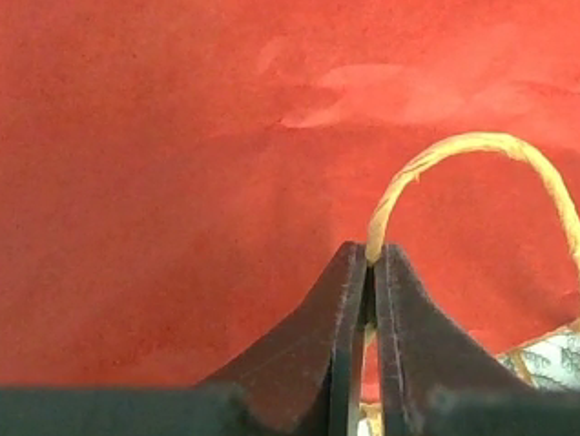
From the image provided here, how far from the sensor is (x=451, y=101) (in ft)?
0.674

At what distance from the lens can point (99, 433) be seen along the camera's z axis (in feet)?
0.115

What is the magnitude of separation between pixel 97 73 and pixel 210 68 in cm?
3.3

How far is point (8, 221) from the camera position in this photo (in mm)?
204

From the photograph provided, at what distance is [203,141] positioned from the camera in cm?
20.7

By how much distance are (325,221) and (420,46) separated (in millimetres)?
64

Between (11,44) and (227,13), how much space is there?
0.065m

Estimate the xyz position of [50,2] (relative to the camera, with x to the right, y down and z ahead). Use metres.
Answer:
(-0.073, -0.067, 0.225)

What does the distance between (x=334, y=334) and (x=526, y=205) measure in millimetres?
117

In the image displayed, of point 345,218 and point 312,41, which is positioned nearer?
point 345,218

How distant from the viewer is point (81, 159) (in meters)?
0.208

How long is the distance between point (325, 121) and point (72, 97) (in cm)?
7.4

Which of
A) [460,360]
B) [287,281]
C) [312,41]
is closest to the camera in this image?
[460,360]

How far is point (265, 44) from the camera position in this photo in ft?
0.708

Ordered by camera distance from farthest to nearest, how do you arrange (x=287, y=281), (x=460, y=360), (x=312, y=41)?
(x=312, y=41)
(x=287, y=281)
(x=460, y=360)

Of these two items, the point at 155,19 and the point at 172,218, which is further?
the point at 155,19

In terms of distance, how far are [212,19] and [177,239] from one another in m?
0.071

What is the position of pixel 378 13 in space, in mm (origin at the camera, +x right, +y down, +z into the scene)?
(28, -64, 217)

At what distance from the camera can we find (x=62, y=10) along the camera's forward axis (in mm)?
224

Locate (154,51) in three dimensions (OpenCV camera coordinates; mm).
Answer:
(-40, -50, 217)

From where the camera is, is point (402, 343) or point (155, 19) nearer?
point (402, 343)

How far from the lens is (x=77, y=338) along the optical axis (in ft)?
0.630

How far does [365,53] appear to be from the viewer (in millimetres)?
213
